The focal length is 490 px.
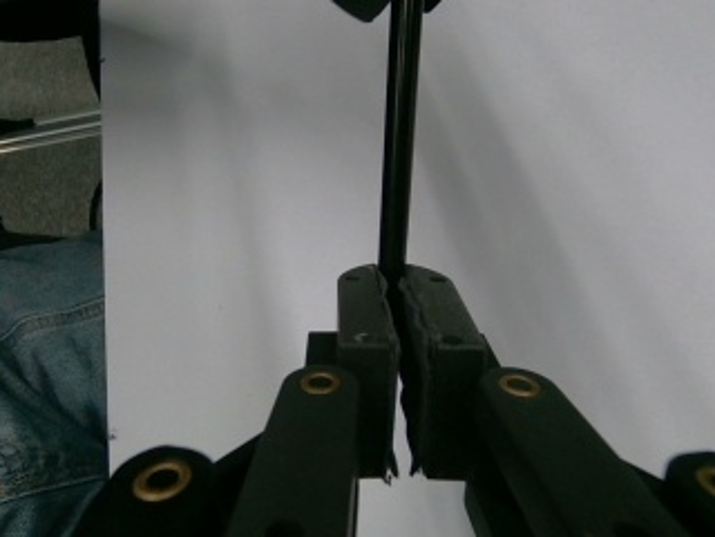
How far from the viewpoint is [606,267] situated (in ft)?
0.637

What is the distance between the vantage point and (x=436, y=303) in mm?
89

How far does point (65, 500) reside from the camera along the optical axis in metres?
0.241

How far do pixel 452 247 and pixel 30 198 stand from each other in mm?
1076

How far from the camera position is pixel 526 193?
0.212 meters

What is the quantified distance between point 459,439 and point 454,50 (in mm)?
232

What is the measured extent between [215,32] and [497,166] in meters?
0.173

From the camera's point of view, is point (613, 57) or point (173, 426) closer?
point (173, 426)

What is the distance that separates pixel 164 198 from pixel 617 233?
0.195m

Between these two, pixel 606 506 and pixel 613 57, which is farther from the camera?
pixel 613 57

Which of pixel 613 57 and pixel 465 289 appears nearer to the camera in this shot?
pixel 465 289

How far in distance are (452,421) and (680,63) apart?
260 mm

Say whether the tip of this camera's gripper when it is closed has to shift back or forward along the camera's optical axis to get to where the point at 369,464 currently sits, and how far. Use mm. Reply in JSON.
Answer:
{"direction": "back", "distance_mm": 34}

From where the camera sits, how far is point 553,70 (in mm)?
248

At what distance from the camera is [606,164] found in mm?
219

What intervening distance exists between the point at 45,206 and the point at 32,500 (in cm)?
92.2

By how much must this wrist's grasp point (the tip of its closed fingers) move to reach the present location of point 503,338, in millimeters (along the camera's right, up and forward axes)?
(49, -17, 68)

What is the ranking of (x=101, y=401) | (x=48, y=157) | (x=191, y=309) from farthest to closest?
(x=48, y=157), (x=101, y=401), (x=191, y=309)

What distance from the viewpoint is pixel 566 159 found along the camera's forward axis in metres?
0.220

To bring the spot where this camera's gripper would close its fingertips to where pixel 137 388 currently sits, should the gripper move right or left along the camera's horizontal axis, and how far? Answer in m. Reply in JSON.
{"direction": "left", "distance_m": 0.086}

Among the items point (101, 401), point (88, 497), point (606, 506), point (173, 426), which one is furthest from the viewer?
point (101, 401)

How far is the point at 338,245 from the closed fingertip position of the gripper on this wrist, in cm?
9.2

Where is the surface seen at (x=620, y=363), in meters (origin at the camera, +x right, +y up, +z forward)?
(0.094, -0.034, 0.175)

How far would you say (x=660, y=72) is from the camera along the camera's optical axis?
246mm

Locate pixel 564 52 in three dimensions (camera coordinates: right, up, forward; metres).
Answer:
(0.107, 0.112, 0.255)

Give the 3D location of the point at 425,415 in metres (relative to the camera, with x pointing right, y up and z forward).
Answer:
(0.011, -0.023, 0.077)

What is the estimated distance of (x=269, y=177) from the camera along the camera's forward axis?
0.719ft
